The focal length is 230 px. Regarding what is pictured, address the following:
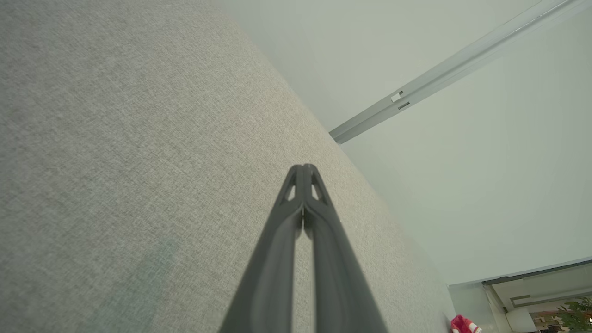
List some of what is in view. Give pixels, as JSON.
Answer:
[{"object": "garment", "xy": [464, 325]}]

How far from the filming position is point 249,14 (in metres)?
0.57

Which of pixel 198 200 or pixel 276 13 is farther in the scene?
pixel 276 13

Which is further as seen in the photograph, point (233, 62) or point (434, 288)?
point (434, 288)

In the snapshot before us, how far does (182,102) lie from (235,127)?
0.05 m

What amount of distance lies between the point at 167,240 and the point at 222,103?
0.13m

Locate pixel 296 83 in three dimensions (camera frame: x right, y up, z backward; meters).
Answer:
(-0.001, 0.221, -0.653)

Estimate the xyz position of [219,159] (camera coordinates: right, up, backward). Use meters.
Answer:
(-0.064, 0.001, -0.188)

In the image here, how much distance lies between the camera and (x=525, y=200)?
2.478ft

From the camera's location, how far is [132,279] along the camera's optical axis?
0.380 ft

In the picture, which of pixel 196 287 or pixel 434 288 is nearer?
pixel 196 287

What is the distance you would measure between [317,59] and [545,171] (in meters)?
0.80

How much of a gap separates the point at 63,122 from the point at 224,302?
143 mm

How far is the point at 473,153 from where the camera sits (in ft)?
2.28

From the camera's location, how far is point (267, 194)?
0.693 ft

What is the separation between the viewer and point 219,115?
8.24 inches

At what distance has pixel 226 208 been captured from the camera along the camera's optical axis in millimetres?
174

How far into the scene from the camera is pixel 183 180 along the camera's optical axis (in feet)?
0.52
